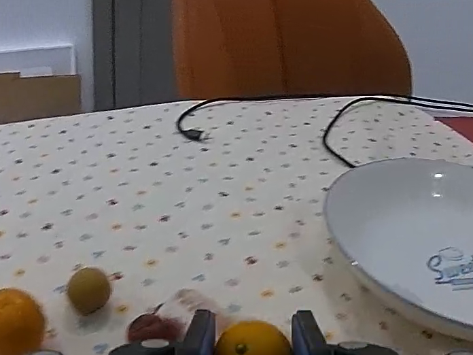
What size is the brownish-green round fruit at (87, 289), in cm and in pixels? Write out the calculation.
Real size ≈ 2.6 cm
Opposite edges: (72, 274), (104, 306)
Size in the image = √((104 − 72)² + (306 − 274)²) = 45 px
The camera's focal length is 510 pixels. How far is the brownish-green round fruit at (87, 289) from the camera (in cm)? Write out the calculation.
Depth = focal length × real size ÷ size in the image = 510 × 2.6 ÷ 45 = 29.5 cm
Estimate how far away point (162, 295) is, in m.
0.304
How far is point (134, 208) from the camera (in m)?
0.383
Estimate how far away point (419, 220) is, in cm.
38.5
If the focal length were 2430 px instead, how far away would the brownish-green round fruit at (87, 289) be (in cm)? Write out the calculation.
Depth = focal length × real size ÷ size in the image = 2430 × 2.6 ÷ 45 = 140.4 cm
